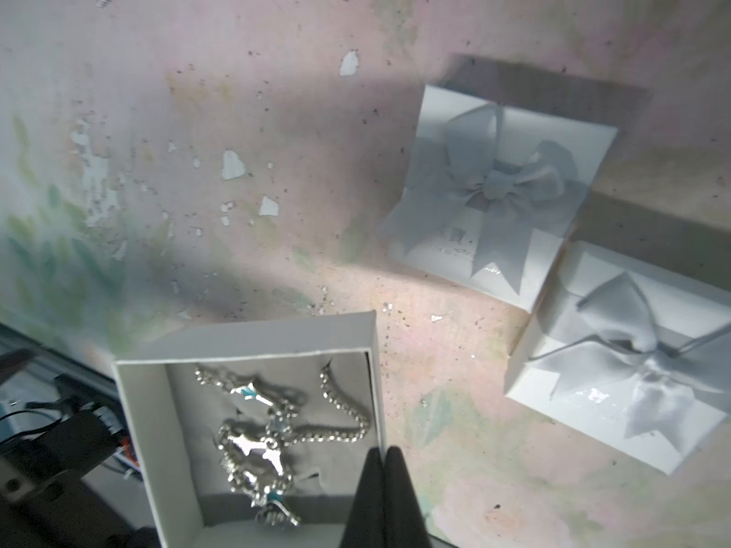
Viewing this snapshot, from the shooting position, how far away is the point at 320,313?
22.7 centimetres

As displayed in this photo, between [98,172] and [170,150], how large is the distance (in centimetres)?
9.9

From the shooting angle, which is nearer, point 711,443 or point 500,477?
point 711,443

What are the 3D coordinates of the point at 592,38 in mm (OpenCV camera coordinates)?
(93, -90, 125)

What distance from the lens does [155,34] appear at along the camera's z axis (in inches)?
8.47

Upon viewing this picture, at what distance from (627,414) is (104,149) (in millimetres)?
393

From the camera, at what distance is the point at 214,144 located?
222 mm

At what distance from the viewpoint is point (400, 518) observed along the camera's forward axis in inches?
2.57

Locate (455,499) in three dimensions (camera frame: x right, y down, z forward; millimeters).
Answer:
(68, 159, 226)

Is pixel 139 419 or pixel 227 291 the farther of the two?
pixel 227 291

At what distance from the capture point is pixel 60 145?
295 mm

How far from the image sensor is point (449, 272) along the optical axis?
15.2cm

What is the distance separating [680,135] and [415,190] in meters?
0.108

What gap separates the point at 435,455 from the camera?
0.728 feet

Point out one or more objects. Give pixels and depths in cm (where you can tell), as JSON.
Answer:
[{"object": "grey bow", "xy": [490, 190], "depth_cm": 13.4}, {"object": "silver necklace", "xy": [263, 435]}]

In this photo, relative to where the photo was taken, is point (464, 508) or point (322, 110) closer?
point (322, 110)

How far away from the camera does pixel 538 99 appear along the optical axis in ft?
0.455

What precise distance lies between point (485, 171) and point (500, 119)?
1.9cm
